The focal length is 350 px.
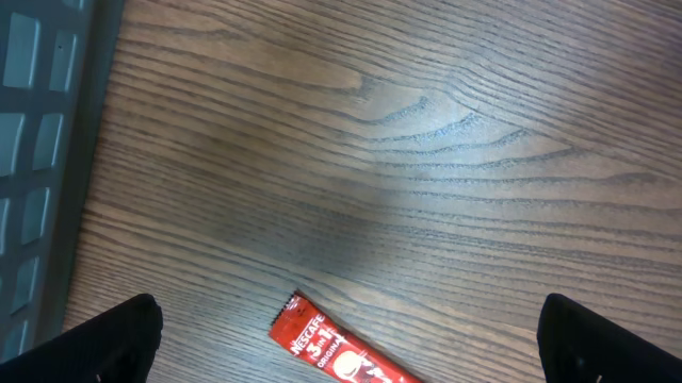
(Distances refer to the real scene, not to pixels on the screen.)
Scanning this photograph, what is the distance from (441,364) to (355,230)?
4.35 inches

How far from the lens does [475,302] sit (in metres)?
0.223

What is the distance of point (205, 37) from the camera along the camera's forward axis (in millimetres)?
196

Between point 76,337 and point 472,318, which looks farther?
point 472,318

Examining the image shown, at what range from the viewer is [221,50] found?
0.197m

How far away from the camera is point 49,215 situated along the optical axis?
173 mm

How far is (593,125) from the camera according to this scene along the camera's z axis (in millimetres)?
203

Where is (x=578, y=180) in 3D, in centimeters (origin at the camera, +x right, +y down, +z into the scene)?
(14.3, -0.7, 20.9)

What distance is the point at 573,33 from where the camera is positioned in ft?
0.637

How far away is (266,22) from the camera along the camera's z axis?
0.194 m

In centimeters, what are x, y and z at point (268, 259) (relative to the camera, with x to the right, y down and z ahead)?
(-4.7, 4.2, 21.9)

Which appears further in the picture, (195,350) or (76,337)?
(195,350)

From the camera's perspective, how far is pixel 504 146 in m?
0.206

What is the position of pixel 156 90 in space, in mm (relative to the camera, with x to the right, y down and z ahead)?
(-109, -60, 201)

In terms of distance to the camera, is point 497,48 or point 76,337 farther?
point 497,48

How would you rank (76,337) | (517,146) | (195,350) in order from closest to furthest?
1. (76,337)
2. (517,146)
3. (195,350)

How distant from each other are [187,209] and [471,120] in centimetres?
18.0

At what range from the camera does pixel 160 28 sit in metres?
0.195

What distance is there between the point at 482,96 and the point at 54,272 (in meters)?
0.268

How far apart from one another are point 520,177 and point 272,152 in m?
0.150

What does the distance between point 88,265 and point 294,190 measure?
14.2 cm

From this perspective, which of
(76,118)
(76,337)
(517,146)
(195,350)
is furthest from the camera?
(195,350)

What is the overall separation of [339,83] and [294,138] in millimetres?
41
